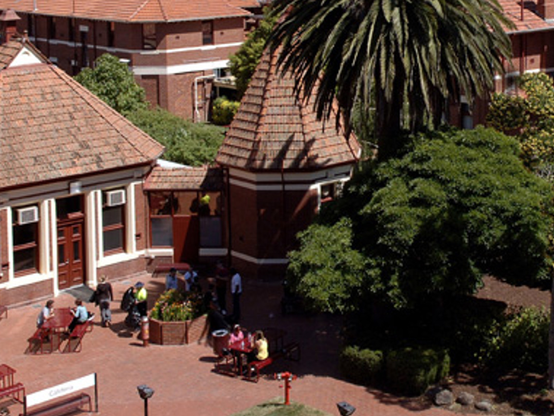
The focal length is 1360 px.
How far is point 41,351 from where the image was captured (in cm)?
3559

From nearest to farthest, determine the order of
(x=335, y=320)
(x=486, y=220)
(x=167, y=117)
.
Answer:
(x=486, y=220) → (x=335, y=320) → (x=167, y=117)

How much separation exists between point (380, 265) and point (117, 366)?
7166 millimetres

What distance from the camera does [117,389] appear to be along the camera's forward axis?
1289 inches

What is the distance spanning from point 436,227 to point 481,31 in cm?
559

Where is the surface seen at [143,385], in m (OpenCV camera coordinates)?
(-3.00, 4.02, 31.18)

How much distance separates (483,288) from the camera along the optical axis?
130 ft

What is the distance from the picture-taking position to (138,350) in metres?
35.5

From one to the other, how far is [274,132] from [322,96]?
503 cm

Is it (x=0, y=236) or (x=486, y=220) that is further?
(x=0, y=236)

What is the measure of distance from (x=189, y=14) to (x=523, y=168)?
128 ft

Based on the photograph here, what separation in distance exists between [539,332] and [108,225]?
14110 millimetres

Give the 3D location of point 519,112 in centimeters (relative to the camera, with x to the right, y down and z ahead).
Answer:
(645, -254, 3584)

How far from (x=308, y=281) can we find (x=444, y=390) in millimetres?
4121

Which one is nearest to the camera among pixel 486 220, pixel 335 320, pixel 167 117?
pixel 486 220

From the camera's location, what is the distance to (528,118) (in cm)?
3572

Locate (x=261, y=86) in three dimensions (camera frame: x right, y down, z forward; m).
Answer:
(-0.45, -3.66, 41.08)

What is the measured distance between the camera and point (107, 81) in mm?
62889

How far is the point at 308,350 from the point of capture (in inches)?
1397

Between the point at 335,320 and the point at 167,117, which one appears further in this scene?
the point at 167,117

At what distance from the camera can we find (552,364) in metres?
32.0

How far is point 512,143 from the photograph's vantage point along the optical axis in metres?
34.1
